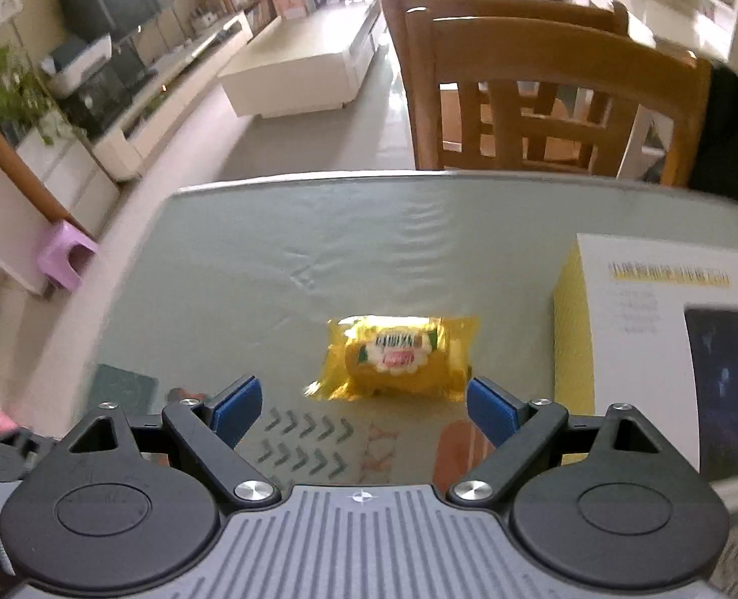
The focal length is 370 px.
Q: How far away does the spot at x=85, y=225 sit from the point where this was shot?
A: 1.70 metres.
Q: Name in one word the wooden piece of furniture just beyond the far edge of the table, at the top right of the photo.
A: Chair
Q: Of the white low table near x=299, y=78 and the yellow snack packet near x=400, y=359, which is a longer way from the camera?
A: The white low table.
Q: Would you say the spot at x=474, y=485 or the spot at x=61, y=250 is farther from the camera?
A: The spot at x=61, y=250.
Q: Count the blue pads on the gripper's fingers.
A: There are two blue pads on the gripper's fingers.
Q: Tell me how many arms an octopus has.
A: An octopus has eight arms.
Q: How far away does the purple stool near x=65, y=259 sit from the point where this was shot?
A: 1.52 metres.
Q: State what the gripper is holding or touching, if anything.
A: The gripper isn't holding anything; its fingers are open and empty.
